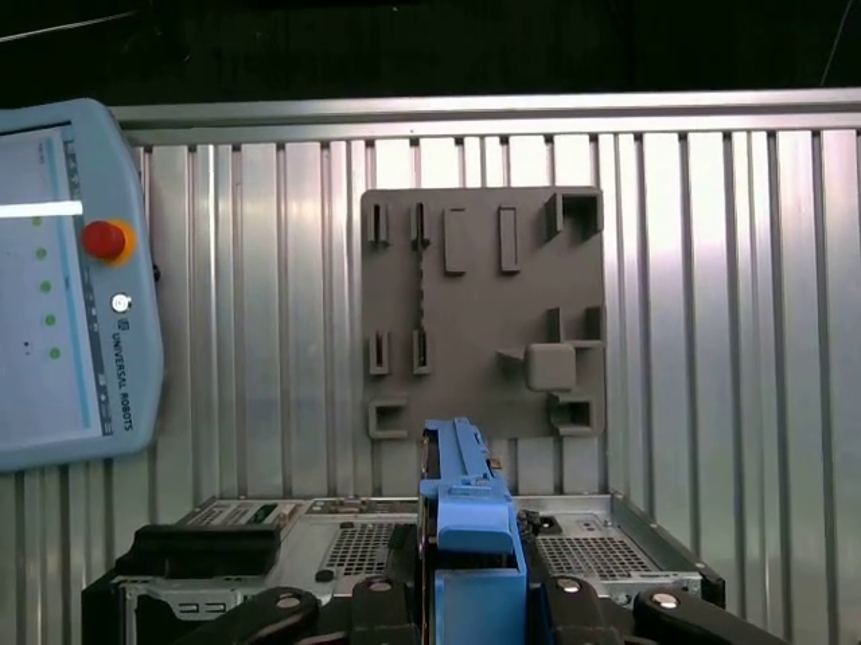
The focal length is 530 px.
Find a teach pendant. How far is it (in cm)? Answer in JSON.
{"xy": [61, 281], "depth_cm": 43.2}
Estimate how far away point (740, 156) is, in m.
0.47
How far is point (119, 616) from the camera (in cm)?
29.5
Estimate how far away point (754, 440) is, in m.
0.46
